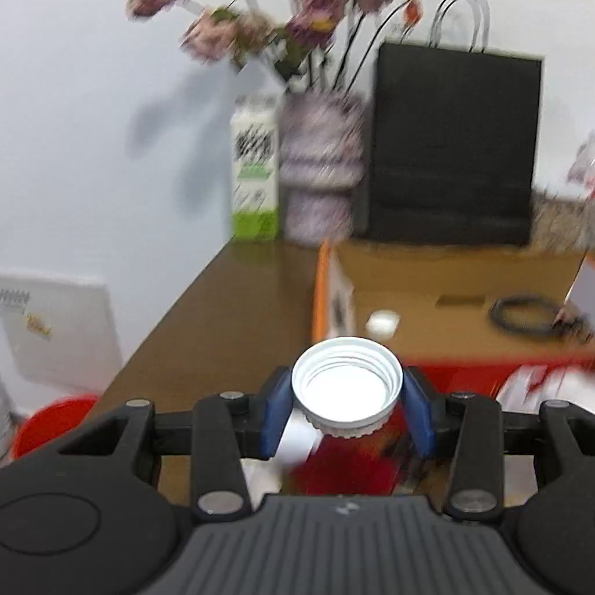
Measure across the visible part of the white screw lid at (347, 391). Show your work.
Physical size ≈ 3.6 cm
Endpoints: (347, 337), (347, 438)
Apparent size = 438 − 337 = 101 px
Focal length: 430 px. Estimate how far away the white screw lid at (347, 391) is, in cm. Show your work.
Depth = focal length × physical size / apparent size = 430 × 3.6 / 101 = 15.3 cm
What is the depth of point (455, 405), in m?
0.106
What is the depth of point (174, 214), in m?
0.804
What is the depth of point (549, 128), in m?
0.707
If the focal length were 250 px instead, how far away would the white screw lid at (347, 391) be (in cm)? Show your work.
Depth = focal length × physical size / apparent size = 250 × 3.6 / 101 = 8.9 cm
